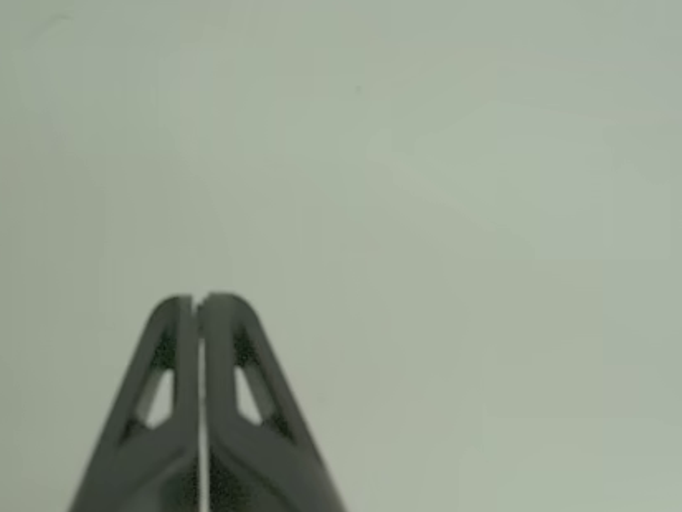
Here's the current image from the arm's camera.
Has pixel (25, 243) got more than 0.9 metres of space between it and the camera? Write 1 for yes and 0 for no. 0
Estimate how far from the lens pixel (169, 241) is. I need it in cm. Approx. 71.2 centimetres.
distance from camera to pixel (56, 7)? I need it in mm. Approx. 590 millimetres.
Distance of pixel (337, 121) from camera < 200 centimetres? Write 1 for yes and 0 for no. 1
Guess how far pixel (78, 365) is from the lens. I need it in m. Approx. 0.771 metres.
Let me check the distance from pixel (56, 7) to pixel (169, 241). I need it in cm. Approx. 22.6 centimetres.
